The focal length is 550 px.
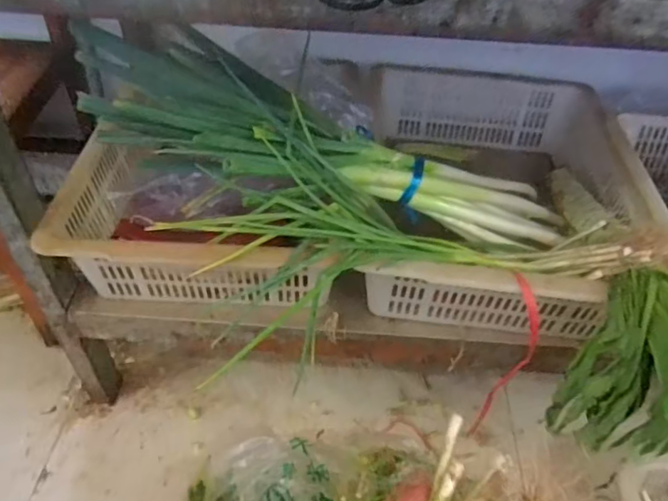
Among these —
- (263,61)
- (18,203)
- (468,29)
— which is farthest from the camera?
(263,61)

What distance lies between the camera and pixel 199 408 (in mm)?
993

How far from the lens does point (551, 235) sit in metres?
0.842

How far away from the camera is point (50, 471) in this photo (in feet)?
3.008

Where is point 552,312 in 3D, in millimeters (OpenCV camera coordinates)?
(303, 86, 763)

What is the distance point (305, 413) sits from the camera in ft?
3.278

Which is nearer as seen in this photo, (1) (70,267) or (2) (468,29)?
(2) (468,29)

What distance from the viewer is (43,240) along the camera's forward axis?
0.706 meters

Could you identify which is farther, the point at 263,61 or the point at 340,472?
the point at 263,61

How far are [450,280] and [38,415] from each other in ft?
2.528

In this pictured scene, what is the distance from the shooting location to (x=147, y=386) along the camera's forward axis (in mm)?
1032

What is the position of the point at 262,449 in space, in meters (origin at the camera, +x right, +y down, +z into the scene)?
(-0.110, 0.306, 0.850)

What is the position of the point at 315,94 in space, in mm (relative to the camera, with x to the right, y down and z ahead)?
(-29, -246, 867)

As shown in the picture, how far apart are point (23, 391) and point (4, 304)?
0.230 meters

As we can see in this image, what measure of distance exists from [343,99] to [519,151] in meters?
0.430

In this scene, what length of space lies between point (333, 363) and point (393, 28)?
71.7cm

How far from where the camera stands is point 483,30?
0.491 metres

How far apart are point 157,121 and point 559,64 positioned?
0.740m

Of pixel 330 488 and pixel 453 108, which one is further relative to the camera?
pixel 453 108

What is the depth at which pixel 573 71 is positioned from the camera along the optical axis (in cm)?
102.3

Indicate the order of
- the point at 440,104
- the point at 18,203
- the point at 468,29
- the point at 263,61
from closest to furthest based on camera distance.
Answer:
the point at 468,29, the point at 18,203, the point at 263,61, the point at 440,104

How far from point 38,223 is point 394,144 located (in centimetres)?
68.3

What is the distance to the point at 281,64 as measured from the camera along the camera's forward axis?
951mm
